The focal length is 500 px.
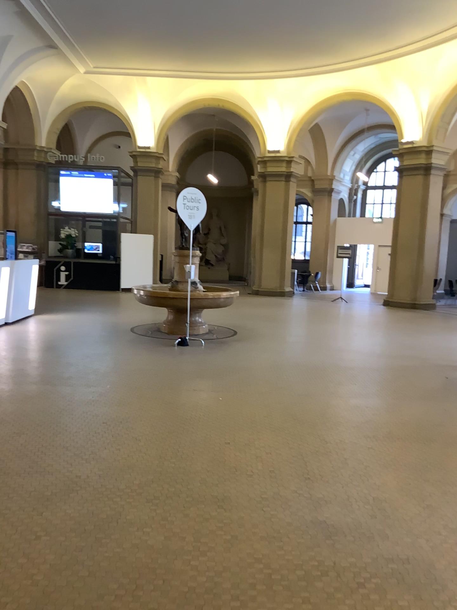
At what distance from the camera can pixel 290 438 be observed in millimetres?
4113

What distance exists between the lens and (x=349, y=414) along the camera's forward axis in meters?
4.70

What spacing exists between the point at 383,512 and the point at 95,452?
6.59 ft

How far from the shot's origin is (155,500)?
3.03m

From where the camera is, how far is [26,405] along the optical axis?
4.58 m

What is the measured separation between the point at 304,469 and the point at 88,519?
4.99 feet

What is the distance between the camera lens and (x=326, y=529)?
2.81 meters

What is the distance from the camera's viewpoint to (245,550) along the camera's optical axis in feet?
8.46

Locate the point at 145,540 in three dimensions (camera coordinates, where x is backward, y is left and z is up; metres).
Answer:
(-2.62, 0.43, -1.26)

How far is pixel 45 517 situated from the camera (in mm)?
2799

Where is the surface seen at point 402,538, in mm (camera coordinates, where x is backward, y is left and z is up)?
(-2756, -953, -1310)

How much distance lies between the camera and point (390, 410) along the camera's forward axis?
4863 mm

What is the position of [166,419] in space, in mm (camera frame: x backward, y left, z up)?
(-4422, 534, -1059)

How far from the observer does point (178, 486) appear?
3.22 metres

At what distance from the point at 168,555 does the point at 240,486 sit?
84 centimetres
